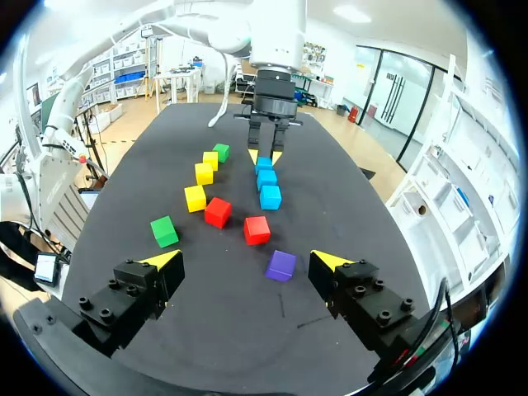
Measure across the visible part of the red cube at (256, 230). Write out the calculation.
True size: about 3.8 cm
Endpoints: (254, 217), (259, 243)
Apparent size = sqrt((259 - 254)^2 + (243 - 217)^2) = 26 px
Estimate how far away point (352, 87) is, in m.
3.634
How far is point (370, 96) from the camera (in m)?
3.108
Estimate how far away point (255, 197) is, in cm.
32.2
